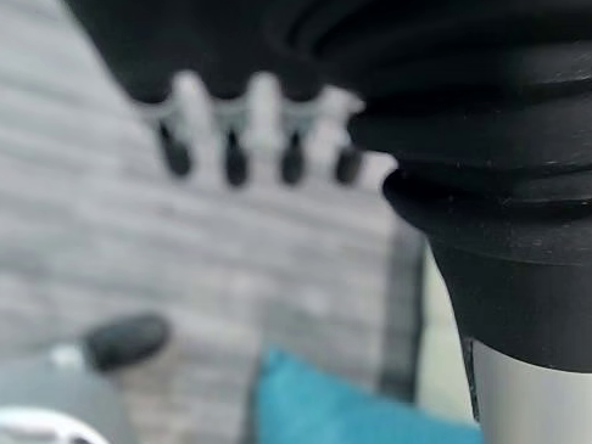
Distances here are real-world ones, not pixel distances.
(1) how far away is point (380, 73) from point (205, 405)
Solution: Approx. 57.5 cm
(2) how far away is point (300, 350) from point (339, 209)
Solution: Approx. 24.8 cm
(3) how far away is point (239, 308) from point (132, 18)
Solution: Approx. 53.5 cm
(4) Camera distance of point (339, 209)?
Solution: Approx. 66.8 cm
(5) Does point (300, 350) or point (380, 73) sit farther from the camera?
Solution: Point (300, 350)
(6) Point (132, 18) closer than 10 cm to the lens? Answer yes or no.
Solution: Yes
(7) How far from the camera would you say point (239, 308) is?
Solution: Approx. 58.2 cm
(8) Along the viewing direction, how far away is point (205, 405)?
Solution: Approx. 54.1 cm
